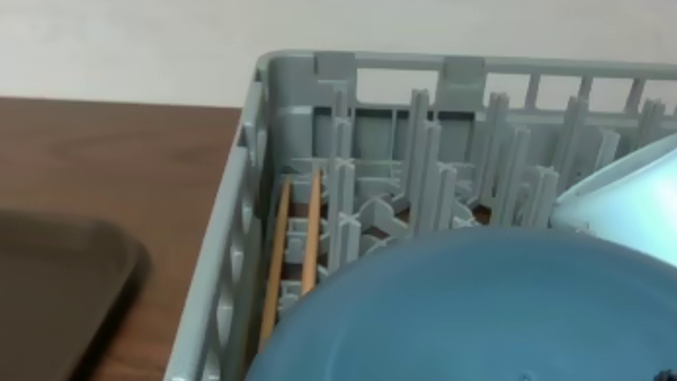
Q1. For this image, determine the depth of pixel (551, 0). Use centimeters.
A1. 55.6 centimeters from the camera.

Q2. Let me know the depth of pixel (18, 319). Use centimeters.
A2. Its depth is about 34.7 centimeters.

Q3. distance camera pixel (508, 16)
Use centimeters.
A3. The depth is 56.3 centimeters.

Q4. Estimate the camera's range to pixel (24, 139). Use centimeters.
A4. The depth is 54.1 centimeters.

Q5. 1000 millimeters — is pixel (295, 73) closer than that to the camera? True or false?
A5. True.

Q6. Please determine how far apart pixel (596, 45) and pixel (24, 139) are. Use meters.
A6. Best guess: 0.511 meters.

